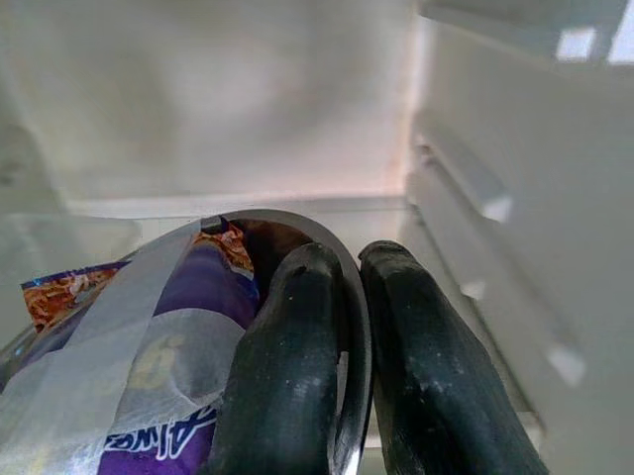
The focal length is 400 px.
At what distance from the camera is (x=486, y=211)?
22.9cm

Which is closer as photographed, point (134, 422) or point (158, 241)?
point (134, 422)

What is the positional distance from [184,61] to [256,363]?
0.316 meters

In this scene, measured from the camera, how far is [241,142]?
0.357 metres

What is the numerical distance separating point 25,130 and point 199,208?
0.154 meters

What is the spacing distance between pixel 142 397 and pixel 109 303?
44 millimetres

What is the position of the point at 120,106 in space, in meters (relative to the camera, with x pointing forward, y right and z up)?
(0.334, -0.164, 0.106)

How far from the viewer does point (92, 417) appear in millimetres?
81

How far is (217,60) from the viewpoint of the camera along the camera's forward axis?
0.318m

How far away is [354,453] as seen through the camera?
0.225 ft

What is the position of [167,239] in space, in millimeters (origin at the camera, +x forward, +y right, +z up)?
(140, -52, -2)

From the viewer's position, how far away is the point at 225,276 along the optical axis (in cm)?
12.0

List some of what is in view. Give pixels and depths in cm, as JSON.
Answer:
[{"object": "purple snack packet", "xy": [158, 365], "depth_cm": 8.5}, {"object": "bowl", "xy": [298, 233], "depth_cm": 13.5}]

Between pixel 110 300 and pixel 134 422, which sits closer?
pixel 134 422

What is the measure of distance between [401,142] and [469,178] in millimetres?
119

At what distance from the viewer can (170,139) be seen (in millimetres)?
352

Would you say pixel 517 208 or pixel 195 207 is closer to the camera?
pixel 517 208

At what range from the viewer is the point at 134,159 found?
0.358 metres
